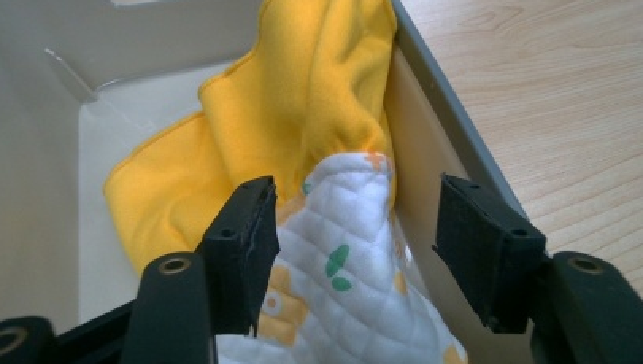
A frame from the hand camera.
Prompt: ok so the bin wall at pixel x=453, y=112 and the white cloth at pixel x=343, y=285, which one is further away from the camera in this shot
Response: The bin wall.

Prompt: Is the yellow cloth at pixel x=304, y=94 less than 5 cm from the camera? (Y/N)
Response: N.

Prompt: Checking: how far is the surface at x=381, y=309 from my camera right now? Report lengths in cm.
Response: 9.9 cm.

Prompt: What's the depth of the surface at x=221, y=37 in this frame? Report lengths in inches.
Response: 9.1 in.

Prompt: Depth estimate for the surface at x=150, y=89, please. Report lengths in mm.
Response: 235 mm.

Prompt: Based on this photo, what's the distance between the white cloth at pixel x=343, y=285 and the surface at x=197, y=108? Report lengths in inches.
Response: 6.8 in.

